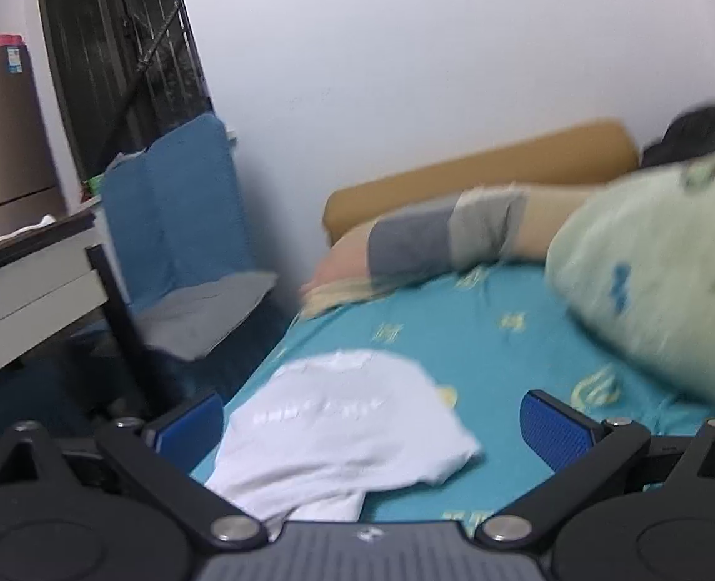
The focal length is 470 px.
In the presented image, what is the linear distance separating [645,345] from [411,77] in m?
1.034

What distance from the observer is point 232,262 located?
1.311 metres

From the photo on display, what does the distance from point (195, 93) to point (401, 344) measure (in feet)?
4.344

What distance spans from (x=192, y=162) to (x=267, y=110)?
28.4 cm

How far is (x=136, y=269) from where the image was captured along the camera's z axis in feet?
5.248

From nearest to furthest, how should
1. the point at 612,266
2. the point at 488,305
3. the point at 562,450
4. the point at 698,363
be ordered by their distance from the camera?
the point at 562,450 < the point at 698,363 < the point at 612,266 < the point at 488,305

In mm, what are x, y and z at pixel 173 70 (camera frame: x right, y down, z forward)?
(-705, -828, 1521)

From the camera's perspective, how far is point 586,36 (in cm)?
97.9

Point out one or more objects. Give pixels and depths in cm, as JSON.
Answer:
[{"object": "shirt", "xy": [346, 433], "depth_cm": 42.9}]

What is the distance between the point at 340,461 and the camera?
396 mm

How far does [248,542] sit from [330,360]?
0.492 m

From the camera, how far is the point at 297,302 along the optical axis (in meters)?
1.541

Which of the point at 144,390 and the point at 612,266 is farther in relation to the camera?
the point at 144,390

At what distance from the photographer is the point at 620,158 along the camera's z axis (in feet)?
3.217

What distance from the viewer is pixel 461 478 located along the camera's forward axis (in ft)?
1.261

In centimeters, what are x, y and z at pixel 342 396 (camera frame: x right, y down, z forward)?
(-1.6, 11.1, 47.9)

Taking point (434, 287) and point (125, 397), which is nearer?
point (434, 287)

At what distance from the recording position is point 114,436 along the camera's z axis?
0.080 metres
